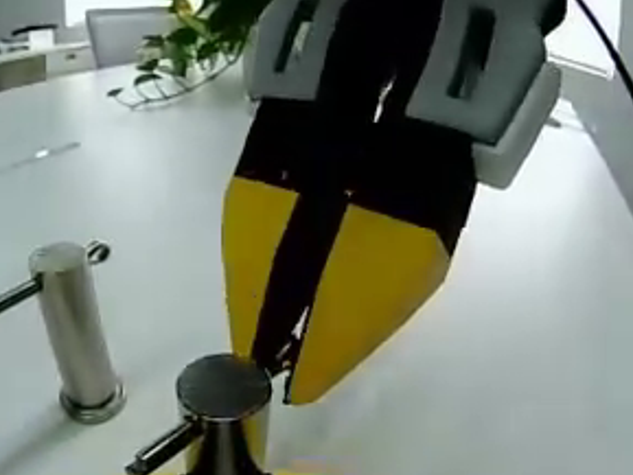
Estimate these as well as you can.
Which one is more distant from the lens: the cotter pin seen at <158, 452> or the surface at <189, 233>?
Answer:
The surface at <189, 233>.
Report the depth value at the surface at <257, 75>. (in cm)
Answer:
11.8 cm.
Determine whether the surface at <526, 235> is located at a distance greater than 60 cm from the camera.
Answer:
No.
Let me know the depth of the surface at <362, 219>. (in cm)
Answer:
9.6 cm.
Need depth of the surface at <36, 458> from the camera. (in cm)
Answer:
12.7 cm.
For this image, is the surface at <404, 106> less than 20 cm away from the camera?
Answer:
Yes.
